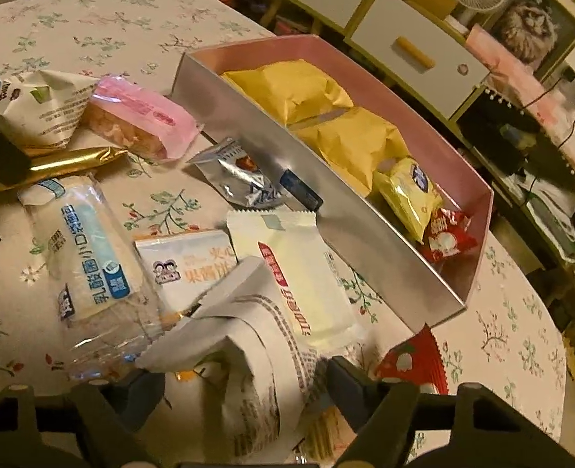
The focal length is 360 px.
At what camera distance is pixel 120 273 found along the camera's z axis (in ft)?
0.49

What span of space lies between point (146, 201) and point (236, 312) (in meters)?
0.11

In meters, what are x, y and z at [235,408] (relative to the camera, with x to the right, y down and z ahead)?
(-0.019, 0.066, 0.129)

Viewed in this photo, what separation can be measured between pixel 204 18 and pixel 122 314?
40.4cm

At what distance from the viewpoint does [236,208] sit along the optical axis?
22.8 centimetres

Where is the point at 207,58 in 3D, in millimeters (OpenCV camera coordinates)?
(-57, -137, 256)

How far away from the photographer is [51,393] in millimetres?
122

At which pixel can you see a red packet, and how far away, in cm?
[414,363], 17.0 cm

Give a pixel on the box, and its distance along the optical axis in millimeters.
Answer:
(349, 220), 230 millimeters

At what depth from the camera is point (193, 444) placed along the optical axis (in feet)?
0.46

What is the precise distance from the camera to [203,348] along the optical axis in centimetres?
11.9

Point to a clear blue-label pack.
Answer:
(90, 249)

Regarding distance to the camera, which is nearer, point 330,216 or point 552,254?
point 330,216

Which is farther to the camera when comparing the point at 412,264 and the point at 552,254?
the point at 552,254

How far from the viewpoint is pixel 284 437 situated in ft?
0.43

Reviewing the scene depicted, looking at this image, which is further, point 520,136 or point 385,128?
point 520,136

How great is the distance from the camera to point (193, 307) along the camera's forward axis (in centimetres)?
16.6

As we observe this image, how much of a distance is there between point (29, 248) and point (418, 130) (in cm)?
36.0

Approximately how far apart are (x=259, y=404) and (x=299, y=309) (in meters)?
0.07

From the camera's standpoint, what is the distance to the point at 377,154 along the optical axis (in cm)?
27.3

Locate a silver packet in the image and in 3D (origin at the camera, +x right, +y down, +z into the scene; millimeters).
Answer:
(243, 175), at (-26, -36, 224)
